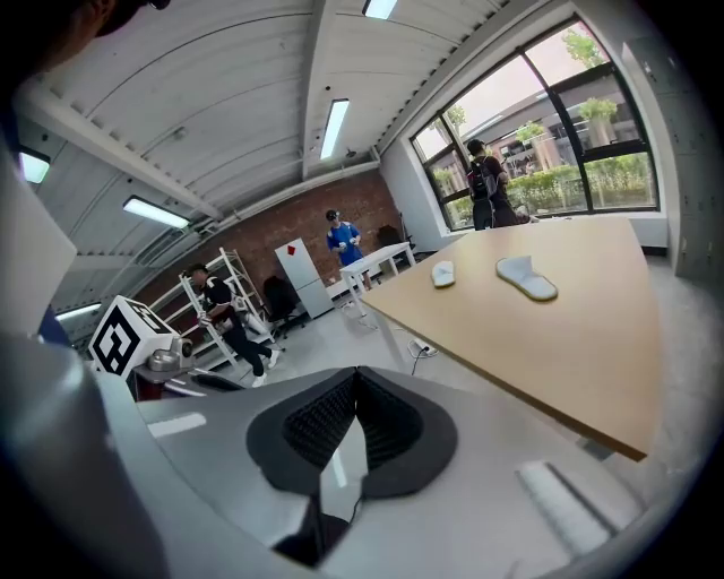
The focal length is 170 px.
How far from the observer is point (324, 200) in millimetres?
3468

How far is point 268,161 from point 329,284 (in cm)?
262.7

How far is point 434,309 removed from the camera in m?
0.479

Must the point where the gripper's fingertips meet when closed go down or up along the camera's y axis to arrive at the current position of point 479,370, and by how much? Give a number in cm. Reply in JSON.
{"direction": "down", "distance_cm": 9.9}

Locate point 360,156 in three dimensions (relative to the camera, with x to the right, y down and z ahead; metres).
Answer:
(0.012, -2.996, 3.427)

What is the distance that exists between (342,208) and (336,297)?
2.010 m

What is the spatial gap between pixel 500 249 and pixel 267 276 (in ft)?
12.166

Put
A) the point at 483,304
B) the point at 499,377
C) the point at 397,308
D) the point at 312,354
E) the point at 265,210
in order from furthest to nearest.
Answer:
the point at 265,210
the point at 312,354
the point at 397,308
the point at 483,304
the point at 499,377

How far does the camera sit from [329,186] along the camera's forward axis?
345.6 cm

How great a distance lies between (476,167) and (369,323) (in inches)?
87.07

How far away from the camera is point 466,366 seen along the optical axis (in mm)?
278

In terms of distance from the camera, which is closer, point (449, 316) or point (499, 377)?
point (499, 377)

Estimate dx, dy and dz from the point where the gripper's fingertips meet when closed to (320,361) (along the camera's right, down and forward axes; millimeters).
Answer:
(-435, 812, 1698)

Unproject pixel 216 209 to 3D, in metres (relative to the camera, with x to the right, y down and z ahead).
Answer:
(-2.705, -1.421, 2.504)

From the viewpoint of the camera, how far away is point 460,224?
3.010m

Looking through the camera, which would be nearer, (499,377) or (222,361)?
(499,377)

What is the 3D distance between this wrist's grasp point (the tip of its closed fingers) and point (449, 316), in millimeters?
396

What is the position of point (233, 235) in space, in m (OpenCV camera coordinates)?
(-2.619, -1.021, 2.996)

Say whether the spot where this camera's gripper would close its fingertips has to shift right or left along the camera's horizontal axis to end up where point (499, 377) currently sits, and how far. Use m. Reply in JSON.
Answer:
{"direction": "right", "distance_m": 0.229}

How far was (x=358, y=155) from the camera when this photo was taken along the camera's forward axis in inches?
132.02

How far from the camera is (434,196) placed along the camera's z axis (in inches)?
120.12

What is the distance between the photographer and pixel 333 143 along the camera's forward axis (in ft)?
6.650

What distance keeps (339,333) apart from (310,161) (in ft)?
10.277

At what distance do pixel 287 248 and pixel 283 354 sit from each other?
1762 millimetres

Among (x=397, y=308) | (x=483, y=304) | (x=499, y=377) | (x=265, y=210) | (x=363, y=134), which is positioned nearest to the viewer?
(x=499, y=377)

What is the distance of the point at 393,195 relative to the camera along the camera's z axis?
151.32 inches

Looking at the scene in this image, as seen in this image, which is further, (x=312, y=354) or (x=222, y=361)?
(x=222, y=361)
